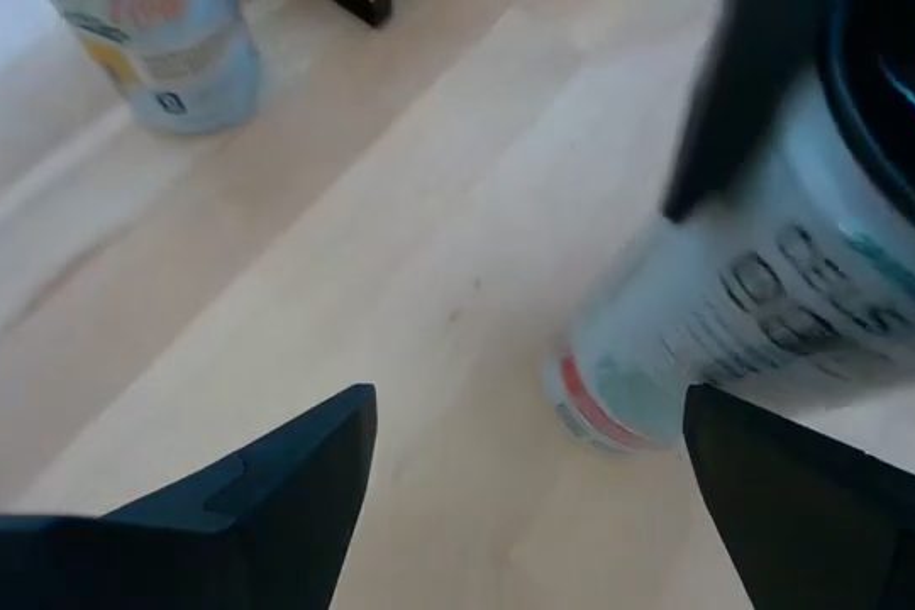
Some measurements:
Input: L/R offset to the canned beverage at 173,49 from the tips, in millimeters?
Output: left by 115mm
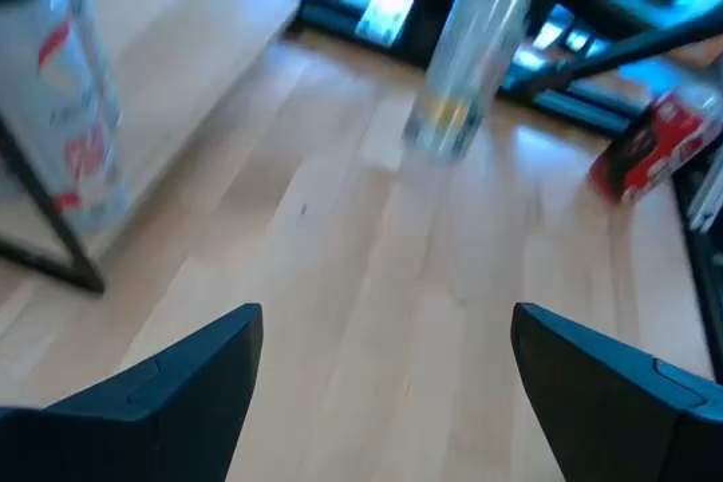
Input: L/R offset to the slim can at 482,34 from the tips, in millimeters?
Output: right by 89mm
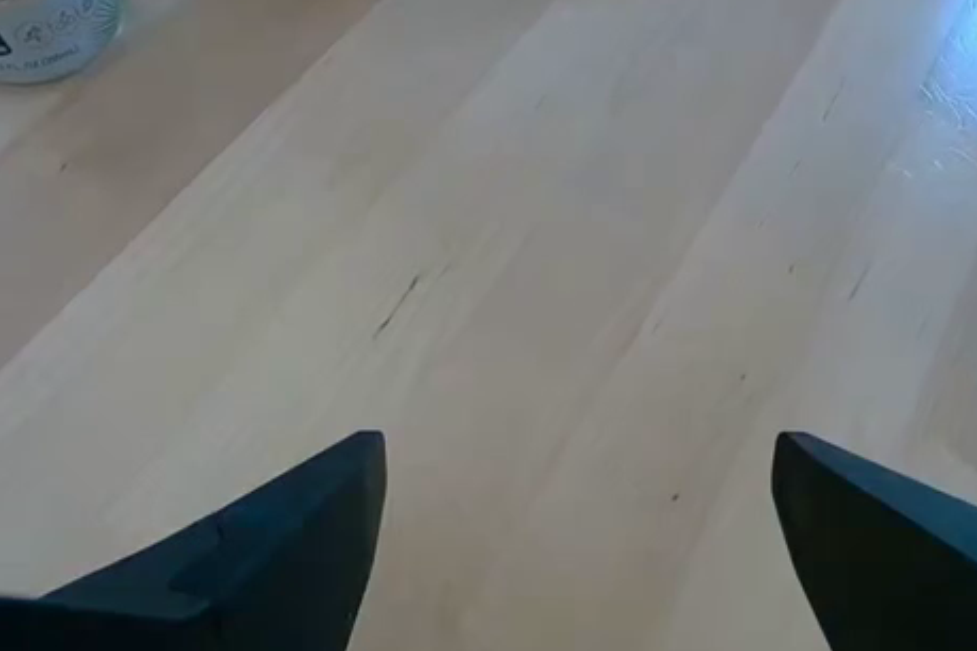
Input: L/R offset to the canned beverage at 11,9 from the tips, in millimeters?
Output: left by 145mm
